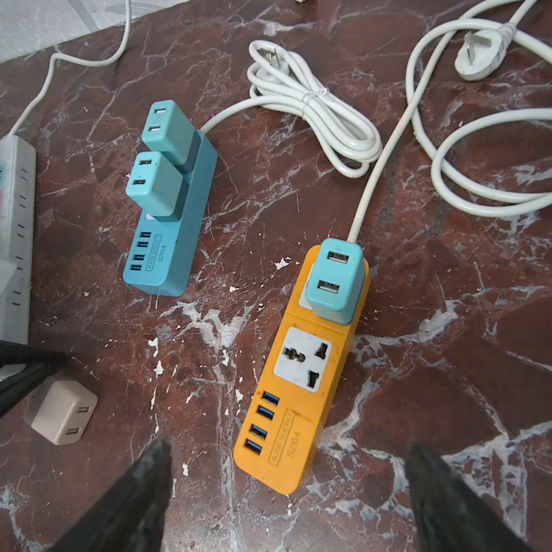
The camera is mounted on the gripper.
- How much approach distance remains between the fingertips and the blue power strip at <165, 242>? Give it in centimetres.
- Roughly 20.7cm ahead of the tips.
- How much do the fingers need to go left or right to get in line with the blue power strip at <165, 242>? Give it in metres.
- Best guess: 0.113m to the left.
